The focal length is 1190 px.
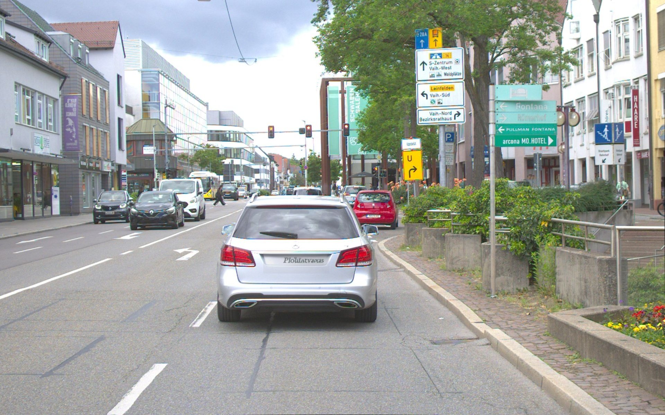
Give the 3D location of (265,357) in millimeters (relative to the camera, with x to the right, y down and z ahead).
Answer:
(-602, 1431, 11094)

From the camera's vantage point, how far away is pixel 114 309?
1516 cm

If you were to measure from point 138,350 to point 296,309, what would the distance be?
1.87 meters

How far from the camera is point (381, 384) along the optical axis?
946cm

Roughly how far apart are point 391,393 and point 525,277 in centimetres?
727

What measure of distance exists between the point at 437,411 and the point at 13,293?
407 inches

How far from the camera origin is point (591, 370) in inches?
371

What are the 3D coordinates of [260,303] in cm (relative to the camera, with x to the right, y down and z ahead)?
(-73, 104, 1241)

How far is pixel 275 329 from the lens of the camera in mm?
13153

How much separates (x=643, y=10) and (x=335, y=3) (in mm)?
26702

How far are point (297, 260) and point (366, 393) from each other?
3.68m

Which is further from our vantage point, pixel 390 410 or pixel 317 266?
pixel 317 266

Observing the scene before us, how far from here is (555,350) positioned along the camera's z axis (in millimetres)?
10687

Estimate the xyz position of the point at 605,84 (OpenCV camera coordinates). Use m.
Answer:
(16.79, -7.20, 72.27)

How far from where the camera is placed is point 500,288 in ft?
52.9

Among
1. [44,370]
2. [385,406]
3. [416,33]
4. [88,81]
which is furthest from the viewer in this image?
[88,81]

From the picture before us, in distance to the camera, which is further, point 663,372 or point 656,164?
point 656,164

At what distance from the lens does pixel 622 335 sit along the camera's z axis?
981 centimetres

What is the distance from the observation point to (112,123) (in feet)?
258

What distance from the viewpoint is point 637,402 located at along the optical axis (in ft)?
26.4

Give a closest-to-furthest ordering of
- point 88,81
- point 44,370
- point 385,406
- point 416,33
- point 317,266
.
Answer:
1. point 385,406
2. point 44,370
3. point 317,266
4. point 416,33
5. point 88,81

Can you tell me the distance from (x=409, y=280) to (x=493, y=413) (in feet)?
39.0

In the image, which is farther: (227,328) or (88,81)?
(88,81)
